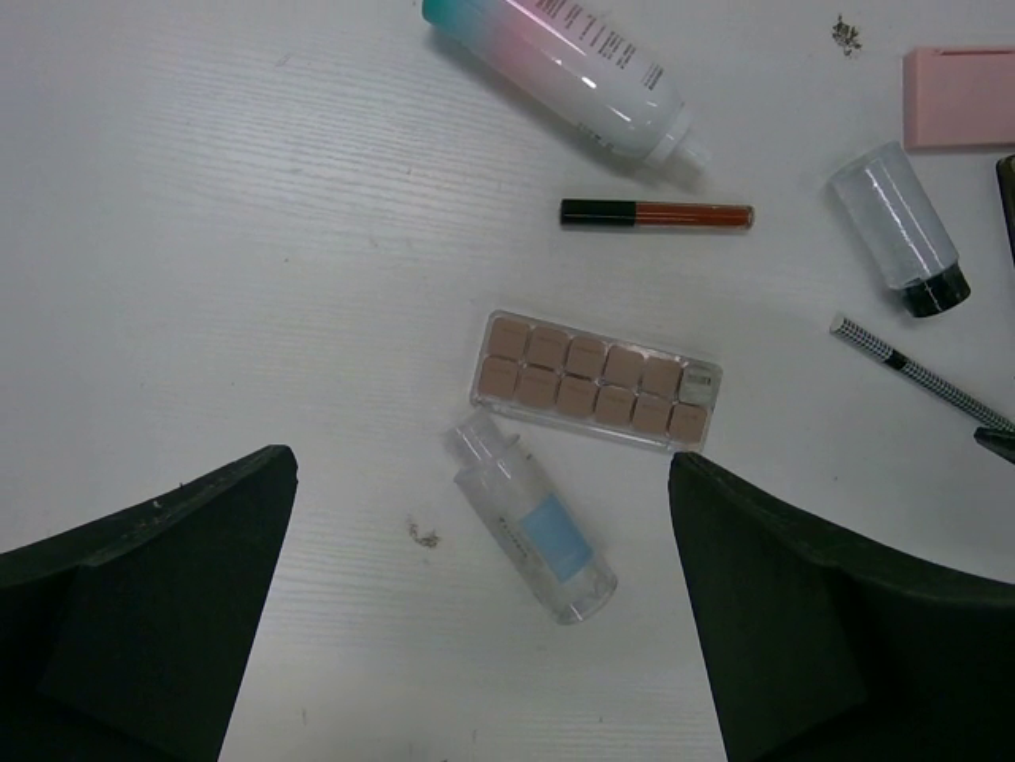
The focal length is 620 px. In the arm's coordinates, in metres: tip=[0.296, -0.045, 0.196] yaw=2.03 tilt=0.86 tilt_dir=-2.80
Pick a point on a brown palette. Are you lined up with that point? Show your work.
Brown palette: pixel (562, 377)
Going straight down, the gripper lands at: (448, 411)
Error right in the image ≈ 0.058 m
Error up in the image ≈ 0.018 m
Image right, in the arm's axes = (cos(yaw), sin(yaw)) = (cos(2.03), sin(2.03)) = (-0.443, 0.896)
Image up, in the arm's axes = (-sin(yaw), cos(yaw)) = (-0.896, -0.443)
Move = error right × image right + error up × image up = 0.058 × (-0.443, 0.896) + 0.018 × (-0.896, -0.443) = (-0.042, 0.044) m
New position = tip + move = (0.296, -0.045) + (-0.042, 0.044) = (0.254, -0.001) m
Length of the move = √((-0.042)² + 0.044²) = 0.061 m
Lined up (within 0.02 m)? 0.061 ≥ 0.02, so no
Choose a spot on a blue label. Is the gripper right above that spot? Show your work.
Blue label: pixel (551, 531)
Going straight down, the gripper lands at: (448, 411)
Error right in the image ≈ 0.047 m
Error up in the image ≈ -0.056 m
Image right, in the arm's axes = (cos(yaw), sin(yaw)) = (cos(2.03), sin(2.03)) = (-0.443, 0.896)
Image up, in the arm's axes = (-sin(yaw), cos(yaw)) = (-0.896, -0.443)
Move = error right × image right + error up × image up = 0.047 × (-0.443, 0.896) + (-0.056) × (-0.896, -0.443) = (0.029, 0.067) m
New position = tip + move = (0.296, -0.045) + (0.029, 0.067) = (0.325, 0.022) m
Length of the move = √(0.029² + 0.067²) = 0.073 m
Lined up (within 0.02 m)? 0.073 ≥ 0.02, so no
